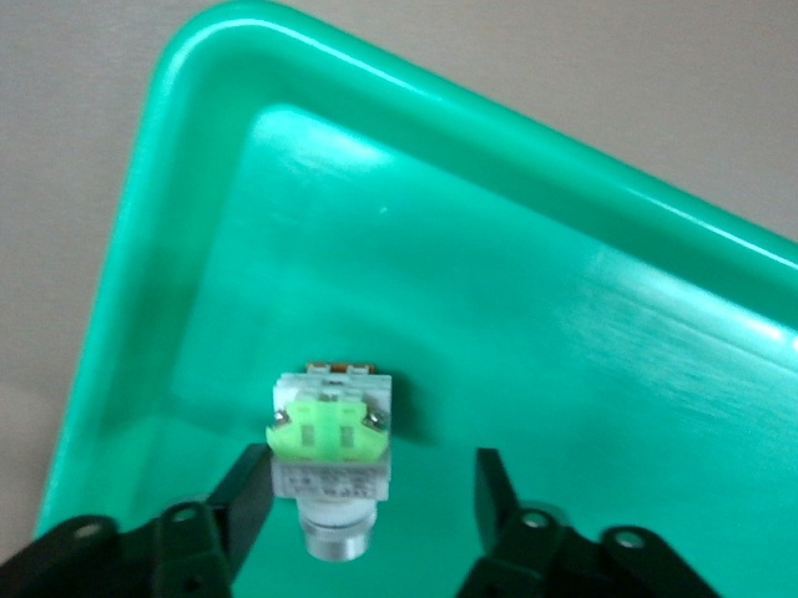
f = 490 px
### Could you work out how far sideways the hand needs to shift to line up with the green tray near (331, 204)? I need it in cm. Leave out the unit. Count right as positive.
-1.3

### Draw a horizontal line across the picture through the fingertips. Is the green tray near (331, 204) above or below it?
above

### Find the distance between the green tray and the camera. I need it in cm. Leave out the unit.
15.6

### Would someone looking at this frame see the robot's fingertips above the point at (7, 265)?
no

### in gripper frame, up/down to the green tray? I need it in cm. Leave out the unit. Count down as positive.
-9.5

